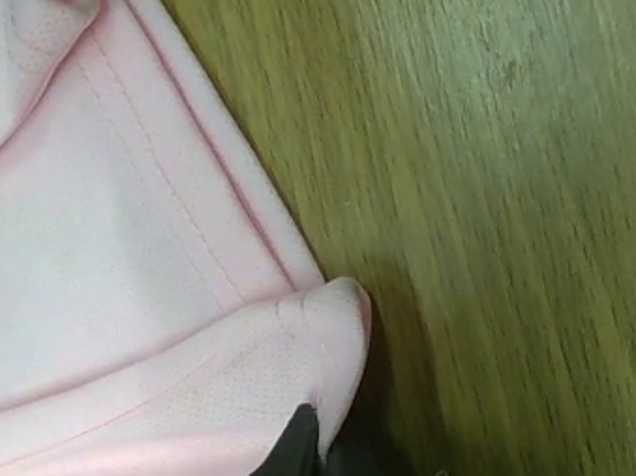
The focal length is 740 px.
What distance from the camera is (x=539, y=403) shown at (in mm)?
130

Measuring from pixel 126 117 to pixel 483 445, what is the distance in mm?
101

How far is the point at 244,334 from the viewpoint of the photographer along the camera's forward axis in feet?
0.504

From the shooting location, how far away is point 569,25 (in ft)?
0.402

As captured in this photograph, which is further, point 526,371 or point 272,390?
point 272,390

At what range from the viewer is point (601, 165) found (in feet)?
0.399

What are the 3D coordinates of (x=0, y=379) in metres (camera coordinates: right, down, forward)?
(-0.082, 0.037, 0.191)

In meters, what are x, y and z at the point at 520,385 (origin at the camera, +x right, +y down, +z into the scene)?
(0.037, 0.027, 0.131)

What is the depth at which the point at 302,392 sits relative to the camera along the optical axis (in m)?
0.148

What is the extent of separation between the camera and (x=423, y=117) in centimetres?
13.5

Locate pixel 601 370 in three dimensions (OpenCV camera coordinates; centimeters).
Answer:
(5.0, 2.3, 12.4)

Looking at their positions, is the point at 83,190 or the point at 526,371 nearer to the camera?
the point at 526,371

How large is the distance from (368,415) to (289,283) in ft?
0.102

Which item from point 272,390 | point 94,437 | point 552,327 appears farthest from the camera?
point 94,437

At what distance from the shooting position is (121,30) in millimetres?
162

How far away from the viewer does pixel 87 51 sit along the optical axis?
16.7 cm

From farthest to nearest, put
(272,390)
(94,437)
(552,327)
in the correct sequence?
(94,437) > (272,390) > (552,327)

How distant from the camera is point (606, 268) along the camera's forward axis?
0.402 feet

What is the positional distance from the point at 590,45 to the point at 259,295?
7.8cm

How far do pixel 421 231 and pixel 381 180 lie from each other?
0.040ft

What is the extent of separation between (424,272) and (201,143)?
0.177 feet

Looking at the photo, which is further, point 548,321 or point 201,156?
point 201,156

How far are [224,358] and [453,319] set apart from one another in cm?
5.1
